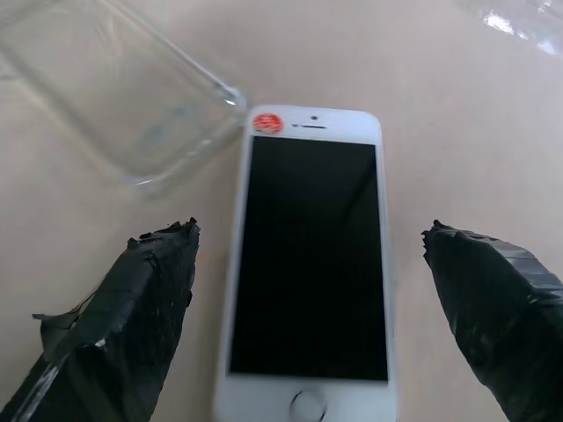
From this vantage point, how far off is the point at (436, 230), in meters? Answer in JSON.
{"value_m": 0.094}
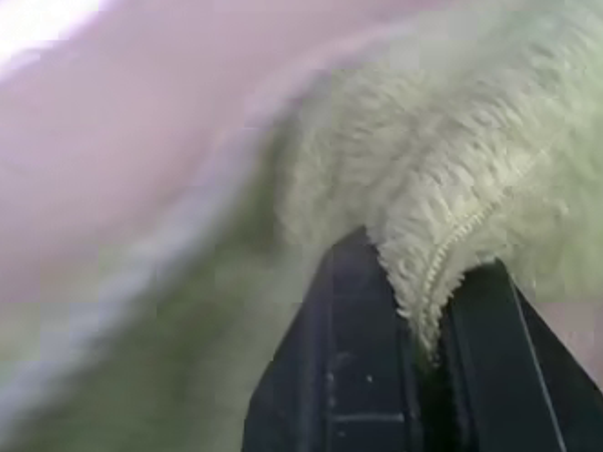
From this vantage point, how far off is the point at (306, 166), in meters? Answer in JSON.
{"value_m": 0.103}
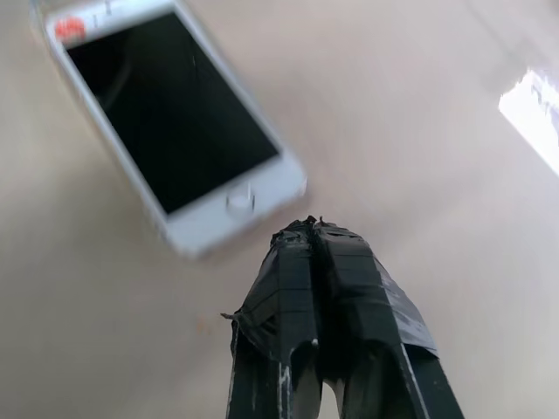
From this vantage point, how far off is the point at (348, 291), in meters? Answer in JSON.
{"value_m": 0.063}
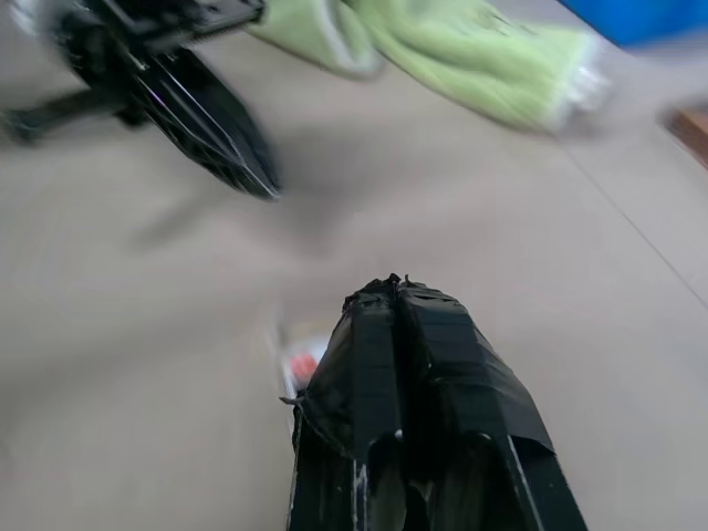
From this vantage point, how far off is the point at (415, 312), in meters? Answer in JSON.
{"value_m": 0.075}
